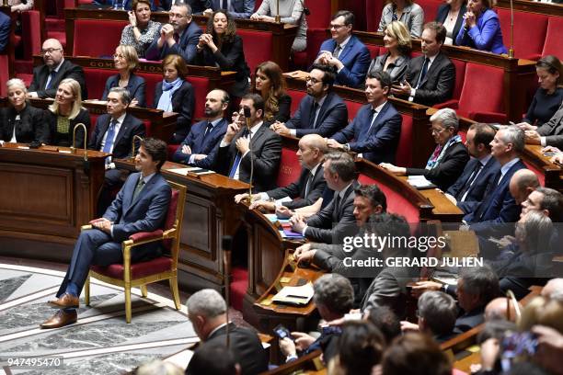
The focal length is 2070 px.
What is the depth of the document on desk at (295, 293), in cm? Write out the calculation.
Edge pixels: (271, 299), (313, 293)
Physical size ≈ 16.1 cm
Apparent size = √((313 - 271)² + (299 - 293)²) = 42 px
Depth = focal length · physical size / apparent size = 2070 · 16.1 / 42 = 793.5 cm
